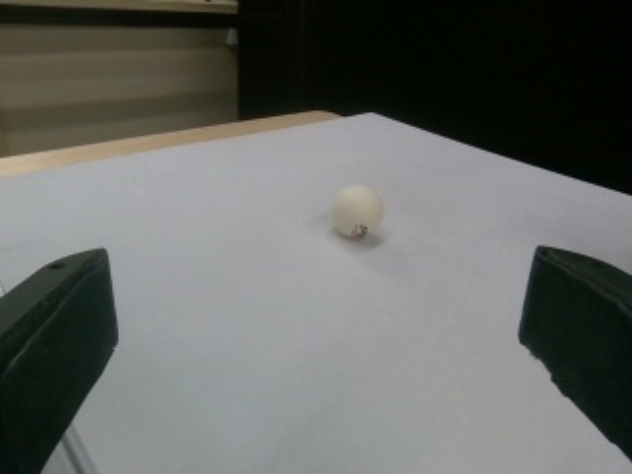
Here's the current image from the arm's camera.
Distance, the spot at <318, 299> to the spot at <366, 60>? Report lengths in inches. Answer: 39.8
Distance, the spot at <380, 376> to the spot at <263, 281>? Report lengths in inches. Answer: 3.7
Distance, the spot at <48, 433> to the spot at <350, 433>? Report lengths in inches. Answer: 6.1
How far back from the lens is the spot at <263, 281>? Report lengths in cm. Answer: 27.4
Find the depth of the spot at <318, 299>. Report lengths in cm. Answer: 26.7
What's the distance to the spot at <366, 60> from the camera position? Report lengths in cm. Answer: 113.6
